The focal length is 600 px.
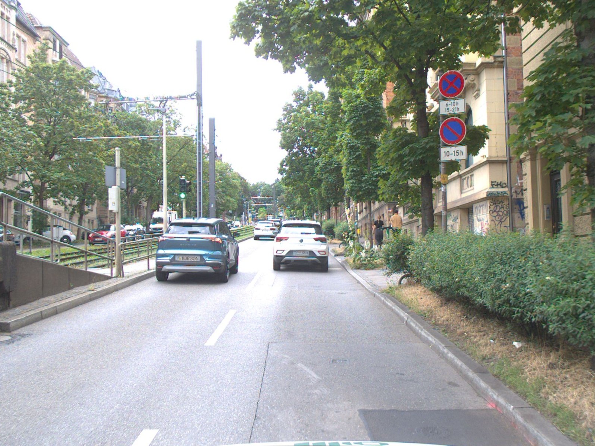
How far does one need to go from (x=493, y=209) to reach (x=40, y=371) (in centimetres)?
1345

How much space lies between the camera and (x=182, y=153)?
2764 inches

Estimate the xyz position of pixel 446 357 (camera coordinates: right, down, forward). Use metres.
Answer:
(1.72, 1.47, 6.87)

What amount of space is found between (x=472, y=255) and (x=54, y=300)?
7.27 meters

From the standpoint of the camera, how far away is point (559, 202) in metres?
13.0

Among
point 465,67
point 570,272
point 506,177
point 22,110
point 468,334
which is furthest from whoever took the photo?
point 22,110

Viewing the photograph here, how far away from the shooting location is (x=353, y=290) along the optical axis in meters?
13.7

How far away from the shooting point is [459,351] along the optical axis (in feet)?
21.5

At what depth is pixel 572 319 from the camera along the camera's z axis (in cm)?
440

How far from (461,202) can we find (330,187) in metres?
18.5

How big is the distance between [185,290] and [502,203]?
909 cm

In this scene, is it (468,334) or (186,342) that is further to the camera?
(186,342)

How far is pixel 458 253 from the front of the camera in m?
7.03

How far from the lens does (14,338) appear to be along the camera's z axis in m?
7.89

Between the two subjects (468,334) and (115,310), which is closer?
(468,334)

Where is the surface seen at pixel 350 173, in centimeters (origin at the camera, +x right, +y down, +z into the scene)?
(183, -161, 2042)

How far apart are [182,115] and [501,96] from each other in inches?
2305

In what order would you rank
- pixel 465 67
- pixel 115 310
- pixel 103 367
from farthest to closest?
1. pixel 465 67
2. pixel 115 310
3. pixel 103 367

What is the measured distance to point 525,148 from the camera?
5.05m

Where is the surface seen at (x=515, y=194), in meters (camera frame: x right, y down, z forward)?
(6.14, -0.77, 16.80)

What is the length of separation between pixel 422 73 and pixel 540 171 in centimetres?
393

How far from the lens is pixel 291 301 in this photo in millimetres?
11672

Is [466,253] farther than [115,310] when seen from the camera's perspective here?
No
